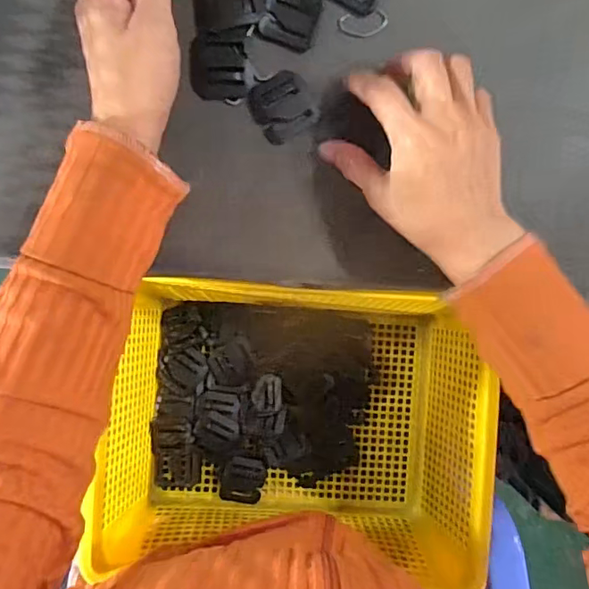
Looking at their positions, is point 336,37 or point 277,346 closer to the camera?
point 336,37

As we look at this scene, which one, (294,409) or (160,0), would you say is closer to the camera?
(160,0)

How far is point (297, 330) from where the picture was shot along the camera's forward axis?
472 mm

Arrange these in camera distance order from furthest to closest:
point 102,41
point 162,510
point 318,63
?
1. point 162,510
2. point 318,63
3. point 102,41

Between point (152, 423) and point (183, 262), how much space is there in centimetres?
18.8

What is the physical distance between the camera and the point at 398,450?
489 millimetres

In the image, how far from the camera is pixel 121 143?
0.287 m

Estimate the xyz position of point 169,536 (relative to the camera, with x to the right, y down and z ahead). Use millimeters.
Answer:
(-103, 199, 420)

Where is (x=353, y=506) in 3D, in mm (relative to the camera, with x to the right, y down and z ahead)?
(57, 202, 489)

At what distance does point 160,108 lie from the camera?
29.9 centimetres

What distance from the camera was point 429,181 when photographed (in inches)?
11.68

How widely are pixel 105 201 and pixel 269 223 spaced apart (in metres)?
0.114

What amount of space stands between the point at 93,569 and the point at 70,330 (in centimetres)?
20.1

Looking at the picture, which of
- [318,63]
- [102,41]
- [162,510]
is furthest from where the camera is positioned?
[162,510]

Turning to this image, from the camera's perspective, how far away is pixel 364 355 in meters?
0.483

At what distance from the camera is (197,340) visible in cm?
46.8

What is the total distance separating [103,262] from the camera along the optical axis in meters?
0.287

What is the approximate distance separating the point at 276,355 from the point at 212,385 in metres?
0.064

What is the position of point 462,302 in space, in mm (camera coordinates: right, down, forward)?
(102, 5, 311)

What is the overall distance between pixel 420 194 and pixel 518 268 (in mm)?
70

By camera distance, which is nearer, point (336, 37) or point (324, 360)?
point (336, 37)

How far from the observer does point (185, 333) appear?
46.8cm

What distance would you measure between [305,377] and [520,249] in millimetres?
238
